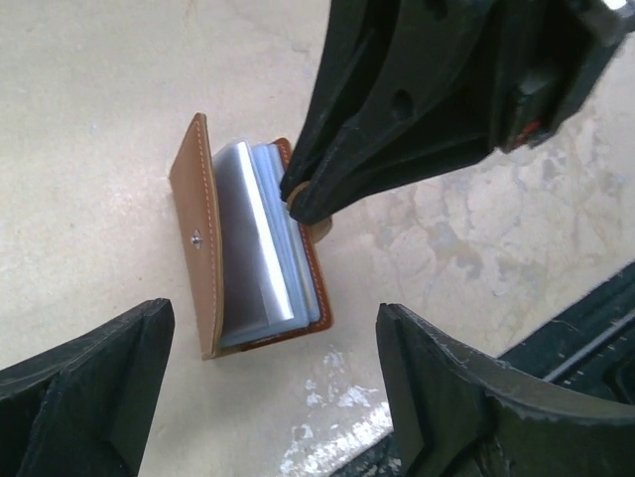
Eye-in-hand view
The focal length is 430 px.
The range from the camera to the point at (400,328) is 12cm.
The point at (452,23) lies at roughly 9cm from the camera.
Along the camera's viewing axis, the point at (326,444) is 24cm out.
